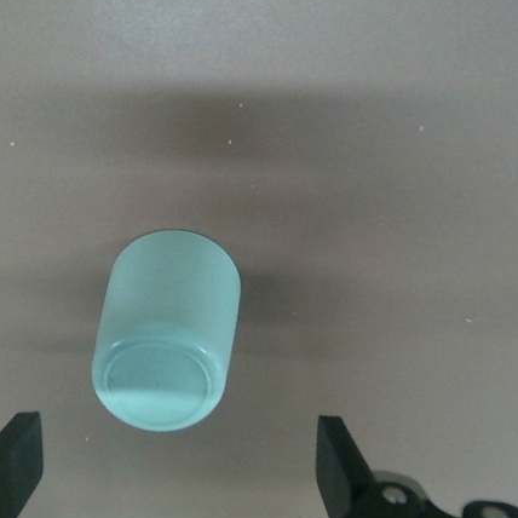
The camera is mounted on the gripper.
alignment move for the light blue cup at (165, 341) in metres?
0.009 meters to the left, 0.023 meters up
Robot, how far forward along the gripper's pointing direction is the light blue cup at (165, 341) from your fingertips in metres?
Around 0.025 meters
